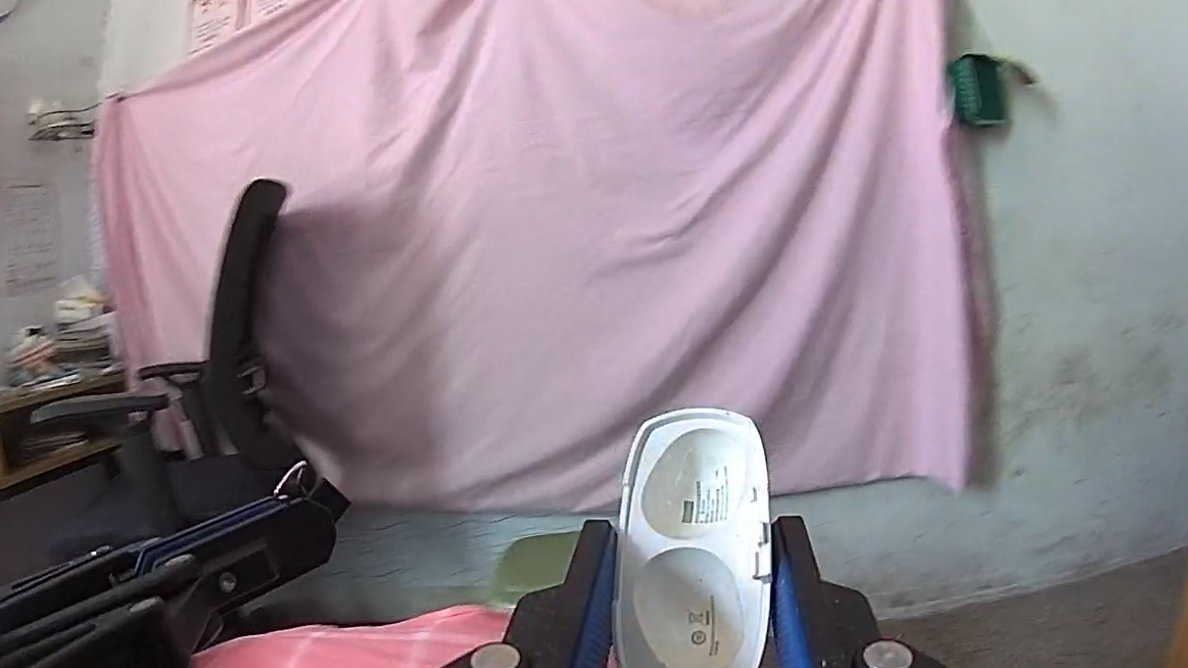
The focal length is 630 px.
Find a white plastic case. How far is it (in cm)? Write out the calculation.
Location: (694, 552)
Edges: (617, 552), (771, 554)
Size in pixels = √((771 − 617)² + (554 − 552)²) = 154 px
Actual size ≈ 2.6 cm
Distance = focal length × actual size / size in pixels = 630 × 2.6 / 154 = 10.6 cm
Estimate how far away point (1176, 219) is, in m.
1.07
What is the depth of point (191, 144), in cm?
98.5
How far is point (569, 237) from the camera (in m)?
1.06
